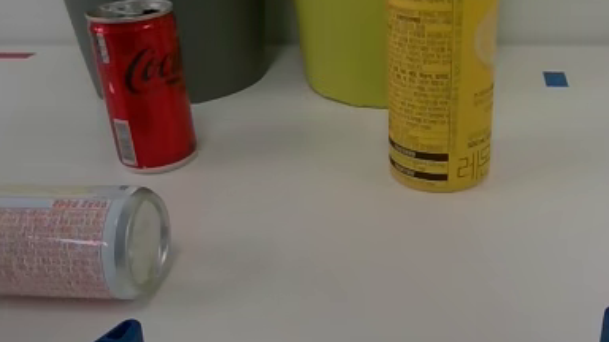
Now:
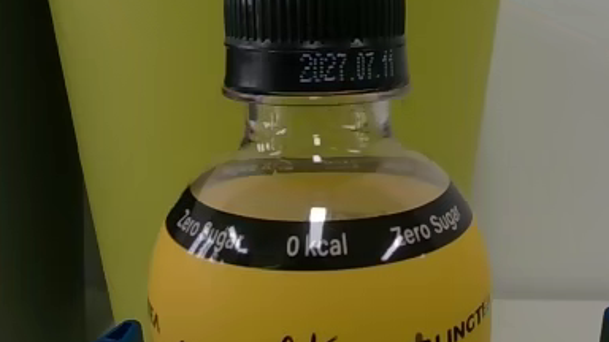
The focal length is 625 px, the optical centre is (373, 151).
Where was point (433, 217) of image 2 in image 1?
out of view
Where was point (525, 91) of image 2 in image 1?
out of view
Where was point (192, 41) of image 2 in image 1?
out of view
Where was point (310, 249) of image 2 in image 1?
out of view
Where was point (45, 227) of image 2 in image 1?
out of view
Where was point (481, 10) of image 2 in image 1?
out of view
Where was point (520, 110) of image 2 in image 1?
out of view
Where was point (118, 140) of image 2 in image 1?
out of view
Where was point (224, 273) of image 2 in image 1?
out of view
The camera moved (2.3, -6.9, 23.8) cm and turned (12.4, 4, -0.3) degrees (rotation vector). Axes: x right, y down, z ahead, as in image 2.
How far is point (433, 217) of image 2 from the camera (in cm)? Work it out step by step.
Same point in image 1: out of view, so can't triangulate
Depth: about 9.9 cm
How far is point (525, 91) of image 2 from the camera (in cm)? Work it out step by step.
Same point in image 1: out of view, so can't triangulate
Depth: about 39.8 cm
